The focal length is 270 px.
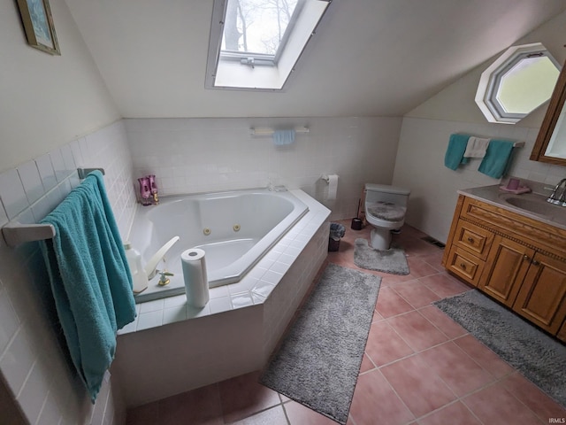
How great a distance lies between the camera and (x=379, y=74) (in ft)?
7.16

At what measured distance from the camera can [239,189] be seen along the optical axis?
273 centimetres

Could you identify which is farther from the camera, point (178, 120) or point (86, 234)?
point (178, 120)

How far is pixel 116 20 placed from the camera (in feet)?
4.30

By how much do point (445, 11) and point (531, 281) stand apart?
1.79m

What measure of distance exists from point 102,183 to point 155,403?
1127mm

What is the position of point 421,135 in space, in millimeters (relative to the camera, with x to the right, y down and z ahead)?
(1545, -854, 2969)

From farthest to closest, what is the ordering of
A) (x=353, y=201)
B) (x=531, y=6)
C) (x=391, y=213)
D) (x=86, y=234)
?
1. (x=353, y=201)
2. (x=391, y=213)
3. (x=531, y=6)
4. (x=86, y=234)

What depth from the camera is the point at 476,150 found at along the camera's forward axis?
2.35 m

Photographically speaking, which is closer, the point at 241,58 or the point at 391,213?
the point at 241,58

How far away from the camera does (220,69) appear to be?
1986mm

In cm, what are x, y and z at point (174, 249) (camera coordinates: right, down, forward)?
(-96, 32, 235)

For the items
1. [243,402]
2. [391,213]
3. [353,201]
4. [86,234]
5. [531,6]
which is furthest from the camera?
[353,201]

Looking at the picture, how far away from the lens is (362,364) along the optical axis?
1574mm

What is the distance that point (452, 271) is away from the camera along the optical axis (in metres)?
2.33

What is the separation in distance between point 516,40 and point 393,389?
2607 mm

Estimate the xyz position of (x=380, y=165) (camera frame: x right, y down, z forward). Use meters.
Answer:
(1.22, -0.59, 3.33)

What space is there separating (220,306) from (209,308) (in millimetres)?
54

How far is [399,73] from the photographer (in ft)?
7.22

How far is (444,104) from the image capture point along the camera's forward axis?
2.65 metres

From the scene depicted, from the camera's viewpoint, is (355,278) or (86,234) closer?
(86,234)

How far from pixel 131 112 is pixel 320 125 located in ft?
5.79

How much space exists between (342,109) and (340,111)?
0.04 metres
